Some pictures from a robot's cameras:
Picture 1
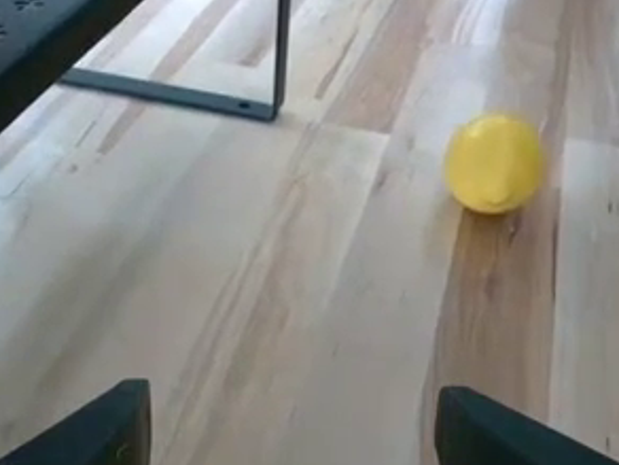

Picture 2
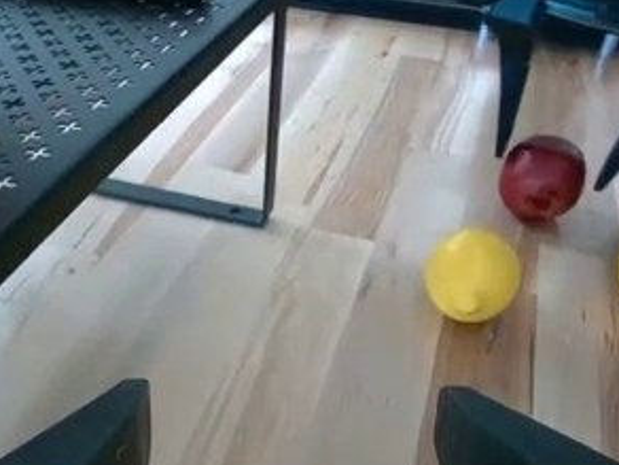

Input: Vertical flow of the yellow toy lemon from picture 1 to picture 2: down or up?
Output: Down.
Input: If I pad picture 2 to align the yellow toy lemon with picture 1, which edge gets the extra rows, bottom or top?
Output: Bottom.
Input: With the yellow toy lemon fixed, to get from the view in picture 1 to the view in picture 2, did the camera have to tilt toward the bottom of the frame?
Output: No.
